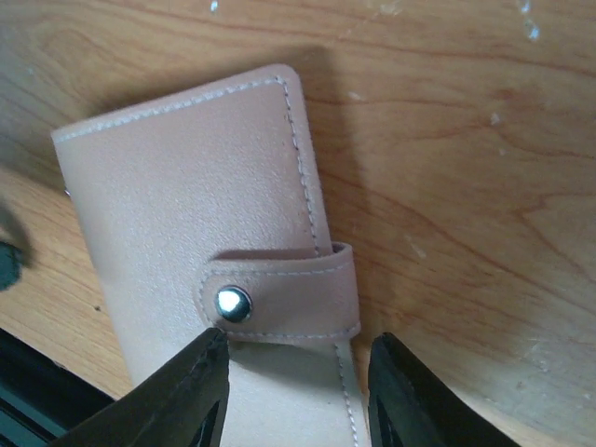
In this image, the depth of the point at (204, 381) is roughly 0.072 metres.
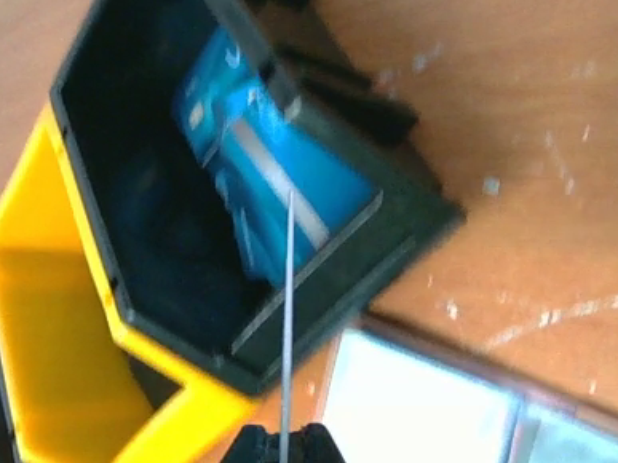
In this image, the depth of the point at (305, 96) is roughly 0.184 metres.
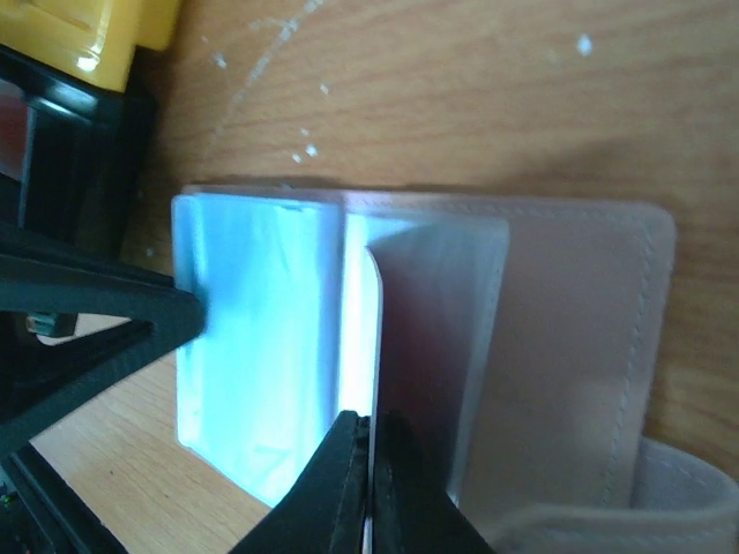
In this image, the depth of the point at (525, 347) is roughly 0.092 metres.
